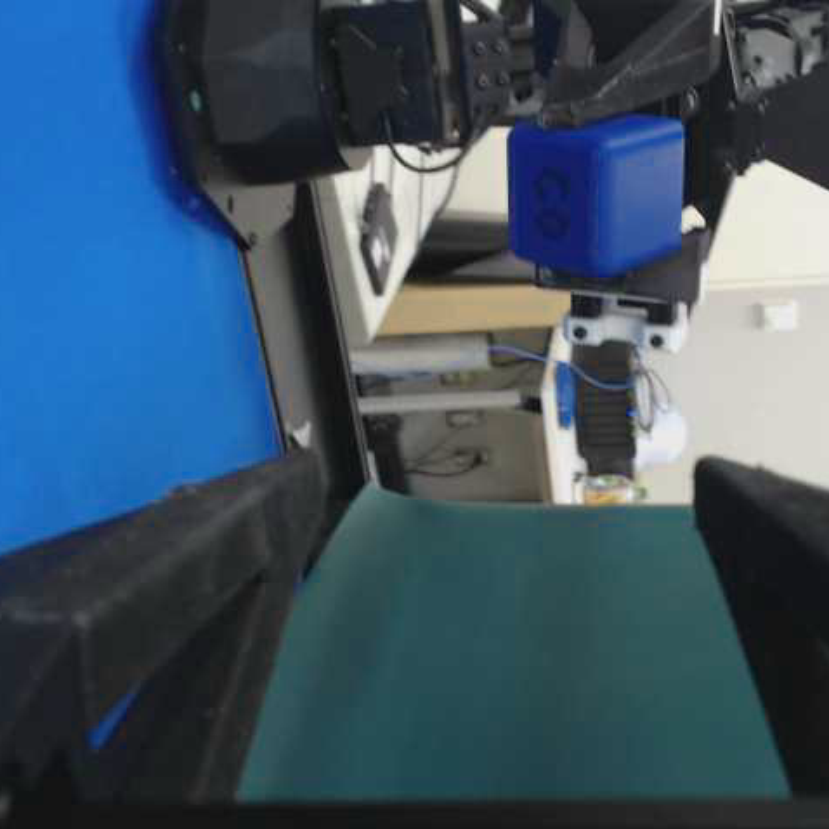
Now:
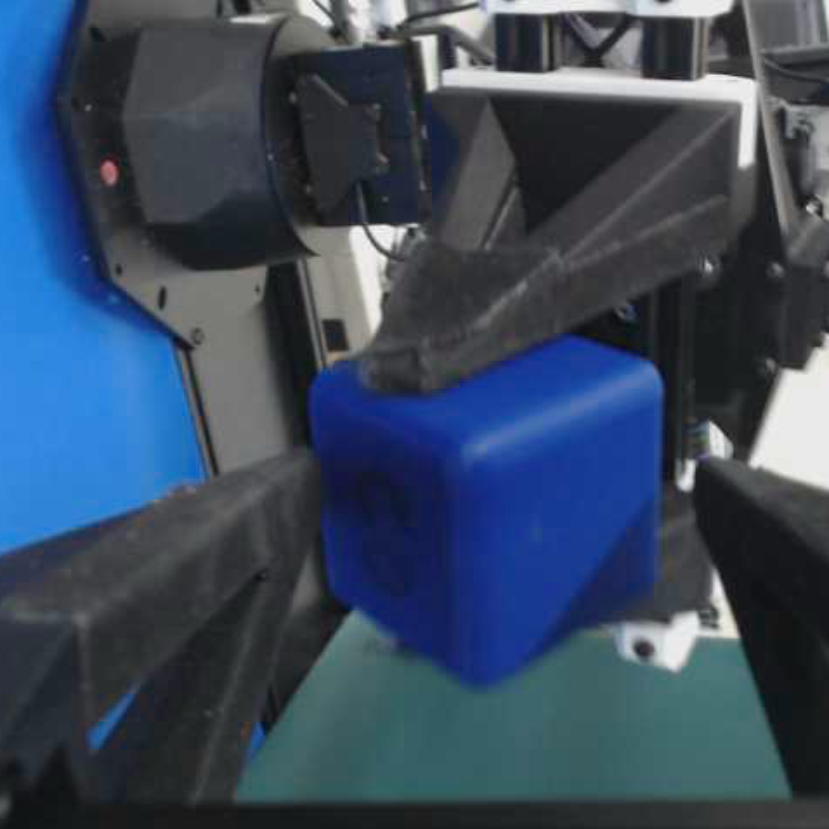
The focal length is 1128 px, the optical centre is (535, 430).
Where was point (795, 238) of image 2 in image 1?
[741, 91]
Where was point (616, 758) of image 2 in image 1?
[594, 586]
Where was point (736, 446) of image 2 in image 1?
[712, 217]
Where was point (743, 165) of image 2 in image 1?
[715, 33]
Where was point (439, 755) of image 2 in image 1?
[449, 592]
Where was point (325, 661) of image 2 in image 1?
[342, 532]
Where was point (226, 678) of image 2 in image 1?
on the gripper
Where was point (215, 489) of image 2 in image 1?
on the gripper
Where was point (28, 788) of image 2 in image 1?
on the gripper
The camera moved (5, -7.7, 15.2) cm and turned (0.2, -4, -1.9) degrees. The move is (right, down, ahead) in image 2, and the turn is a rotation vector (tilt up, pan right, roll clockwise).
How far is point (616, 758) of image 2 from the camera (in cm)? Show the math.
Match in image 1: (594, 586)
Lens distortion: small
Without the rotation = (594, 586) rotated by (-0.2, 4, 1.9) degrees = (668, 594)
Parallax in y = 594 - 758 = -164 px
Pixels from centre = 594 - 430 = 164 px
Depth = (focal length * move down - pixels from centre * move ahead) / parallax = (1128 * (-7.7) - 164 * 15.2) / (-164) = (-8685.6 - 2492.8) / (-164) = -11178.4 / (-164) = 68.2 cm
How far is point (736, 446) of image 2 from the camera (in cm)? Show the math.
Match in image 1: (712, 217)
Lens distortion: small
Without the rotation = (712, 217) rotated by (-0.2, 4, 1.9) degrees = (801, 226)
Parallax in y = 226 - 446 = -220 px
Pixels from centre = 226 - 430 = -204 px
Depth = (focal length * move down - pixels from centre * move ahead) / parallax = (1128 * (-7.7) - (-204) * 15.2) / (-220) = (-8685.6 - (-3100.8)) / (-220) = -5584.8 / (-220) = 25.4 cm
